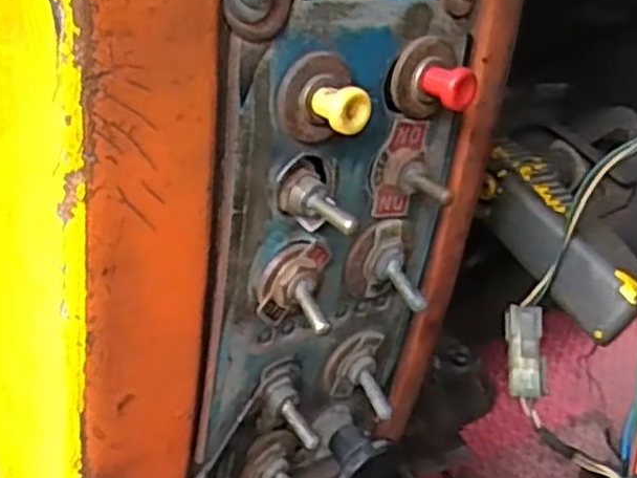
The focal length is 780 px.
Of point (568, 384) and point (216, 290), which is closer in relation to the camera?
point (216, 290)

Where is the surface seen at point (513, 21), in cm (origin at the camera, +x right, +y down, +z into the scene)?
(6.5, -7.2, 26.2)

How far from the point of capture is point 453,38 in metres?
0.248

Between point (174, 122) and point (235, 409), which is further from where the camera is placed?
point (235, 409)

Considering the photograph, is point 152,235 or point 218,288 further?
point 218,288

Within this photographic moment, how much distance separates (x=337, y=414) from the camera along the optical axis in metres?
0.310

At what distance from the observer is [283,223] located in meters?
0.237

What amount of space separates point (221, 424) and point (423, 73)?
0.132 metres

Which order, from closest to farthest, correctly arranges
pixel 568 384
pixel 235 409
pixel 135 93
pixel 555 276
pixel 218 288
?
pixel 135 93, pixel 218 288, pixel 235 409, pixel 555 276, pixel 568 384

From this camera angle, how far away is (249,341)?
252 millimetres

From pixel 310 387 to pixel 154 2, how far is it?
0.163 metres

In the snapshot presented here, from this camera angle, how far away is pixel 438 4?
239 millimetres

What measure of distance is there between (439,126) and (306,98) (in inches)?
2.48

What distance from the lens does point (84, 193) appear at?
18.8 cm

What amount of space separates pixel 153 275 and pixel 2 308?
0.134 meters

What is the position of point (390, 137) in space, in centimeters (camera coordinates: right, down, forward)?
(2.3, -3.2, 25.0)

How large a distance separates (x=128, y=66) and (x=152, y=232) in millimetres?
46

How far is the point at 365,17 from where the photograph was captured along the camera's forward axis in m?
0.224

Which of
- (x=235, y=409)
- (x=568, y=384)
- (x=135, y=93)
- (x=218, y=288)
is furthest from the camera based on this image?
(x=568, y=384)

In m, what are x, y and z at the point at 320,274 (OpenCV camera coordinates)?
(0.000, 0.011, 0.256)

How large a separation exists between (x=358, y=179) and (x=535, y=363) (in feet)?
0.358

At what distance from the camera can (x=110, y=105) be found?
18.2cm

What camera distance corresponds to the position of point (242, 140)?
215mm
